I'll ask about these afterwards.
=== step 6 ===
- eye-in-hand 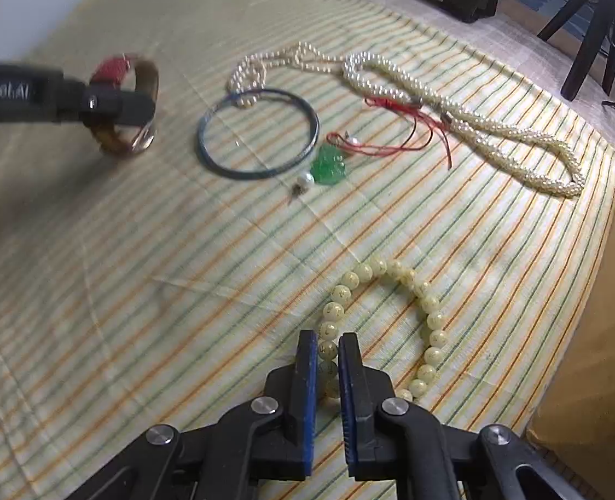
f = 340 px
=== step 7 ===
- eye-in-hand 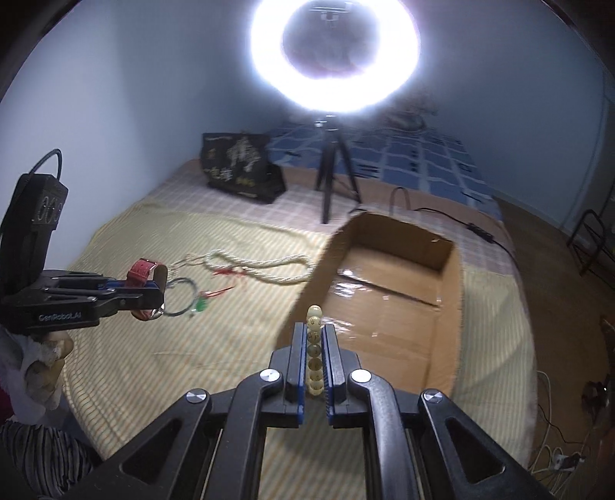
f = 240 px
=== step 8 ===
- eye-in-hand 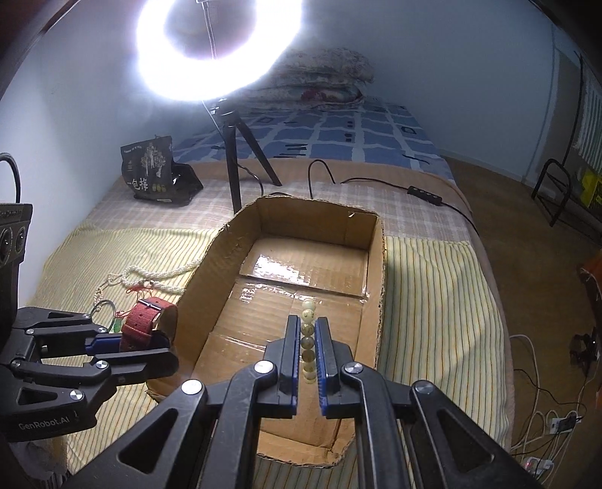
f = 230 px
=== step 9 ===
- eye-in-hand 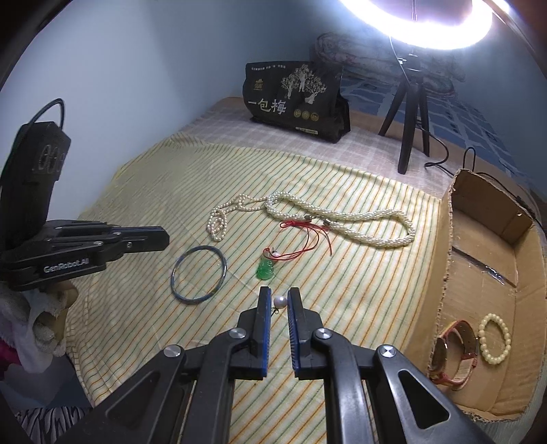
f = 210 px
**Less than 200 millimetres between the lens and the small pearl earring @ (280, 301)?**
Yes

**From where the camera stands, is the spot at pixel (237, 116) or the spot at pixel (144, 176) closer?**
The spot at pixel (144, 176) is in front.

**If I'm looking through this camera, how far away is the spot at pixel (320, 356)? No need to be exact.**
About 71 millimetres.

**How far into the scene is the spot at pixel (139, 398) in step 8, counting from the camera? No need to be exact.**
It's 184 millimetres away.

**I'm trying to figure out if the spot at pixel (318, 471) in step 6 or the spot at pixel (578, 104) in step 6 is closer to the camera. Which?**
The spot at pixel (318, 471) in step 6 is in front.

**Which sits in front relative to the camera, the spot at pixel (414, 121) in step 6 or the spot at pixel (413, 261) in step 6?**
It's the spot at pixel (413, 261) in step 6.

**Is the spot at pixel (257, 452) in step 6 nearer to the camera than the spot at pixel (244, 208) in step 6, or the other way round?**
The spot at pixel (257, 452) in step 6 is closer.

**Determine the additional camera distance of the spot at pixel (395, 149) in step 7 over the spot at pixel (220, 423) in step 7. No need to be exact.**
by 768 millimetres

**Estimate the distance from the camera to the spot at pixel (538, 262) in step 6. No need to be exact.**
The depth is 146 millimetres.

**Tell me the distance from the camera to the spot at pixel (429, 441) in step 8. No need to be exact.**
Depth: 42 millimetres.

